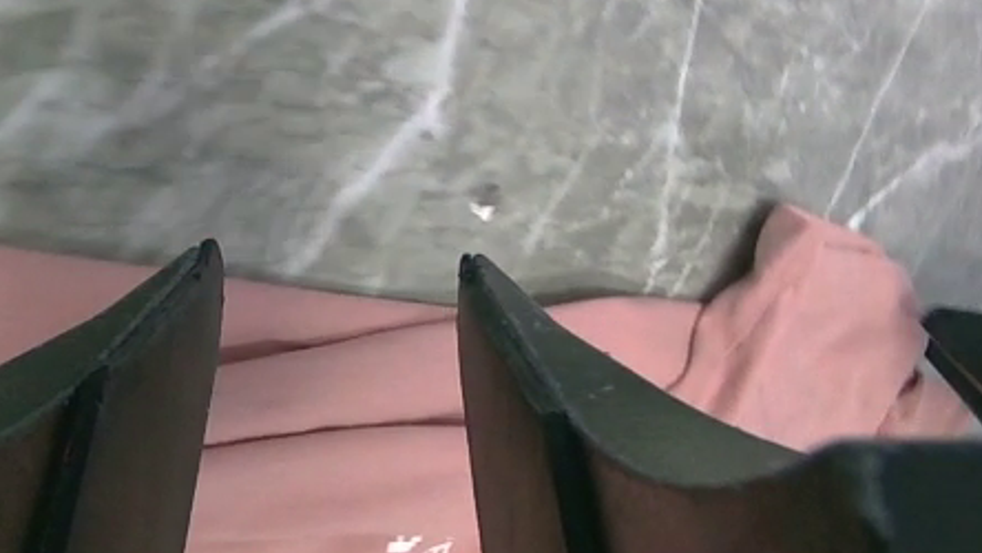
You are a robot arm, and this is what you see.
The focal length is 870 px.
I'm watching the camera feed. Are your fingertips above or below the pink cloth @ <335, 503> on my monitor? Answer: above
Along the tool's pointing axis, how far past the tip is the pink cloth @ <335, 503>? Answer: approx. 1.1 cm
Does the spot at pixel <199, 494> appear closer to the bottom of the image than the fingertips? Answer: yes
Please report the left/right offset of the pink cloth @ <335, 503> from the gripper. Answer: 0.6 cm to the left
